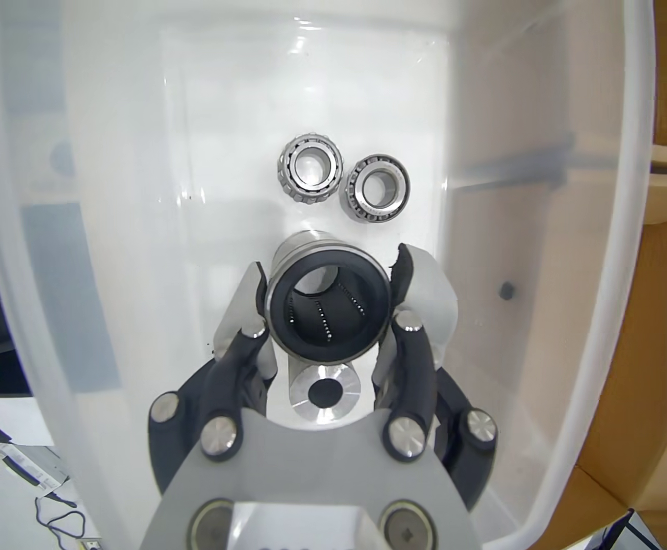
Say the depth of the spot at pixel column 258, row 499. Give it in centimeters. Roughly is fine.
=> 5
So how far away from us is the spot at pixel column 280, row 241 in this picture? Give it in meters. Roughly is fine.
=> 0.16
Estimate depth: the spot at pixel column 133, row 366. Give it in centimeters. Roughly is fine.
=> 16
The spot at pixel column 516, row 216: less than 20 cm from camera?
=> yes
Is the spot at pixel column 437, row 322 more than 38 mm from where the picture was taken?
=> yes
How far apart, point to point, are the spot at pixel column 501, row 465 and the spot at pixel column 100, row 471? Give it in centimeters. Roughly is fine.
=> 29
